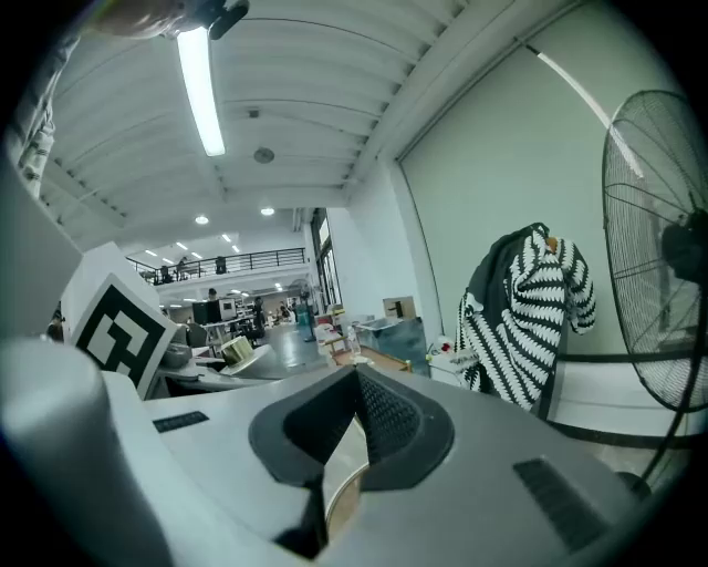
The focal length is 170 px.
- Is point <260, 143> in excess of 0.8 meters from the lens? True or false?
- True
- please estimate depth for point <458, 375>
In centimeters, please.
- About 71.1 centimeters from the camera.
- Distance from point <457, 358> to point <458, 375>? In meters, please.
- ~0.094 meters
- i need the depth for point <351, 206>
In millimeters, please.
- 2618 millimeters, roughly.
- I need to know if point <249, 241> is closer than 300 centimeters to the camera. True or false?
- False
